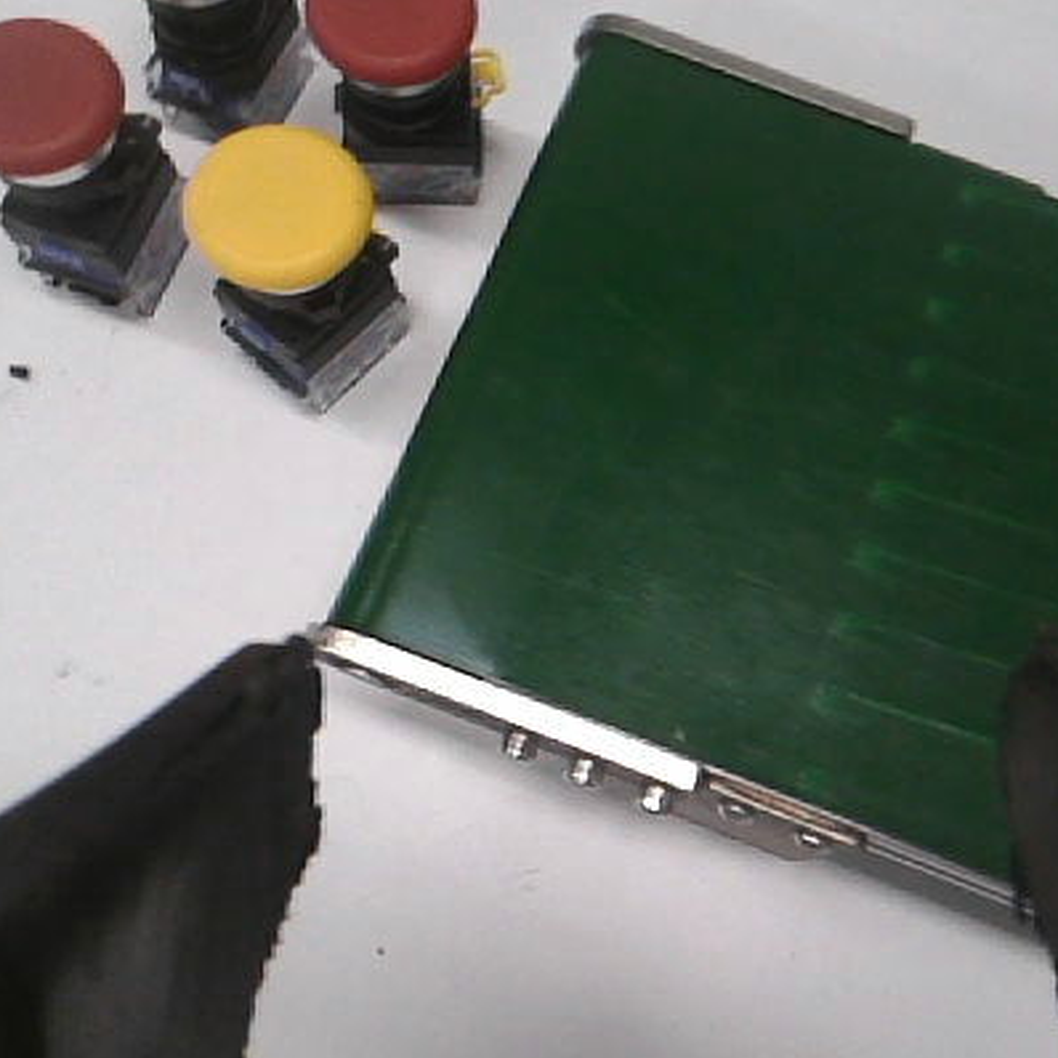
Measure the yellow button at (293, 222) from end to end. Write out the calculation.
Physical size ≈ 3.8 cm
Opposite edges: (215, 145), (340, 269)
Size in pixels = √((340 - 215)² + (269 - 145)²) = 176 px
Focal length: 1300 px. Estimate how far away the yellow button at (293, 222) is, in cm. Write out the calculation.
Depth = focal length · physical size / size in pixels = 1300 · 3.8 / 176 = 28.1 cm
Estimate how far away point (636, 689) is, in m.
0.25
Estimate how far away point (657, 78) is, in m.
0.30
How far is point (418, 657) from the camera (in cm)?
24.8
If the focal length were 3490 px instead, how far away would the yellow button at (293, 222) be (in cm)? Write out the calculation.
Depth = focal length · physical size / size in pixels = 3490 · 3.8 / 176 = 75.4 cm
